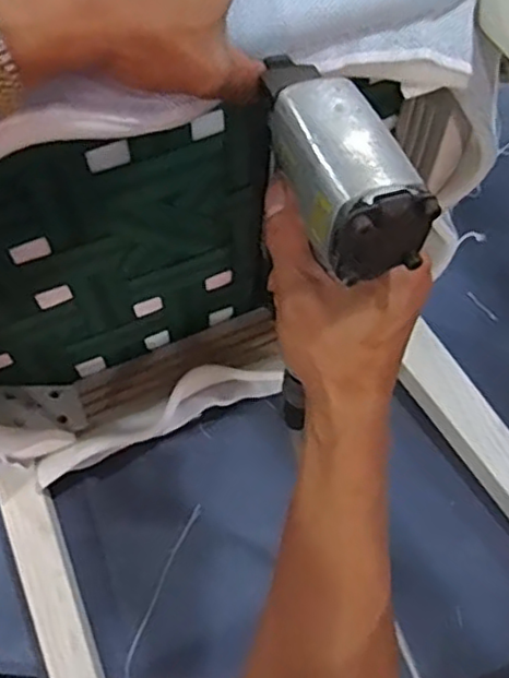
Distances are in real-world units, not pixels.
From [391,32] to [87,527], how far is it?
1.725 feet

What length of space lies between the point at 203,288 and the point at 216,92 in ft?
1.101

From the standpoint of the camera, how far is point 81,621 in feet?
2.030

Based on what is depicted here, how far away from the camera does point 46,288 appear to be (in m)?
0.559

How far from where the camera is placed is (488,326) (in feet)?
2.515

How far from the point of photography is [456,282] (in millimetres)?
799

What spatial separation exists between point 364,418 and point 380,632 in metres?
0.102

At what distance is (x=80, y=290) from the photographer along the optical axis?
1.908 ft

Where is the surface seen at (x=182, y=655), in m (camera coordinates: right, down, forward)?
(-0.067, 0.298, 0.651)

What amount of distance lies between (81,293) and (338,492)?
0.329 meters

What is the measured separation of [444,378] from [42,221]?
16.47 inches

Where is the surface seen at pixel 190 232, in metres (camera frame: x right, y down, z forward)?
(-0.053, -0.088, 0.578)

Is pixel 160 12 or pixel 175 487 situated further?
pixel 175 487

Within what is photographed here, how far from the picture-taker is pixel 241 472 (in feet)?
2.281

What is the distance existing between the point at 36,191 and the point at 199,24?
0.638 ft

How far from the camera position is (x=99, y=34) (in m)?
0.282

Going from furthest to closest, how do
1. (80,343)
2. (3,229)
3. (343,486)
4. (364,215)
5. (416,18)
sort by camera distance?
(80,343) → (3,229) → (416,18) → (343,486) → (364,215)

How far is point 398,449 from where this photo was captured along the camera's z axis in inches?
27.77

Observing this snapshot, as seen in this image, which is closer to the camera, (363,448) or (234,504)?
(363,448)

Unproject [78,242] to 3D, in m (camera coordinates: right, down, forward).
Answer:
(-0.133, -0.072, 0.527)

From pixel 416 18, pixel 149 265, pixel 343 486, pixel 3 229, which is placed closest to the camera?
pixel 343 486

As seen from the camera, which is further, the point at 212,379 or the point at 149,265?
the point at 212,379

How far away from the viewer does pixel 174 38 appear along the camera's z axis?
30.2 centimetres
